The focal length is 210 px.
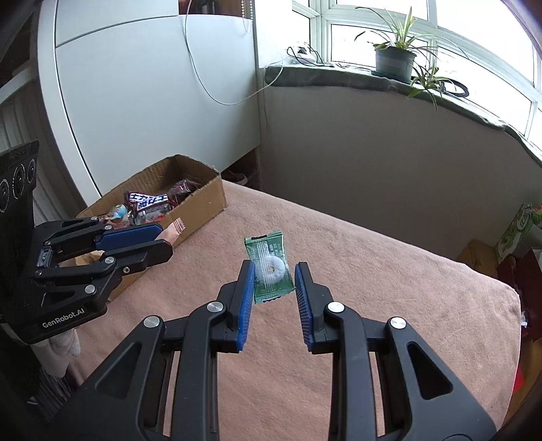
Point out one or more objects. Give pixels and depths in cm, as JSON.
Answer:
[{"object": "pink packet", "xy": [175, 231], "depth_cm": 14.8}, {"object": "box", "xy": [203, 204], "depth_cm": 29.6}, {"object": "green candy packet", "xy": [269, 268], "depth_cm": 12.4}, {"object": "pink-brown cloth", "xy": [373, 271], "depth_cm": 24.1}, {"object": "white cabinet", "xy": [152, 102], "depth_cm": 37.3}]

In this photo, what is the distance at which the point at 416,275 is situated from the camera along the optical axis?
227 mm

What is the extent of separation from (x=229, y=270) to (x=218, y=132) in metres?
0.494

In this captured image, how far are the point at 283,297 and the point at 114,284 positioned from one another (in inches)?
7.02

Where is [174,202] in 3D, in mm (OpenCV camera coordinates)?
(-163, -20, 320)

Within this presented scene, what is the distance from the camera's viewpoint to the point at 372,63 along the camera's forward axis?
3.086 ft

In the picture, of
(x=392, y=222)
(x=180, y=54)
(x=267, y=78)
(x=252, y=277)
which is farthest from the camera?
(x=392, y=222)

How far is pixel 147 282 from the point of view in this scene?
0.239 m

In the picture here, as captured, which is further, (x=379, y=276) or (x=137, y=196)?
(x=137, y=196)

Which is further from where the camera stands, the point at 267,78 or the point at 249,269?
the point at 267,78

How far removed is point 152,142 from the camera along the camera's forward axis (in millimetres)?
419

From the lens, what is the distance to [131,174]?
0.396m

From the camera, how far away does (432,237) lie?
2.123ft

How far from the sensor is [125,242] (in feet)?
0.447

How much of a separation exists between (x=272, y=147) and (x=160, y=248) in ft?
2.451

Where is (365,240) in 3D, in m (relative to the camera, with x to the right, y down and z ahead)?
(0.134, 0.037, 0.280)

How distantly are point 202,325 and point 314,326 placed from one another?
0.140 feet

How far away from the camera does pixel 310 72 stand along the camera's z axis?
54.7 centimetres
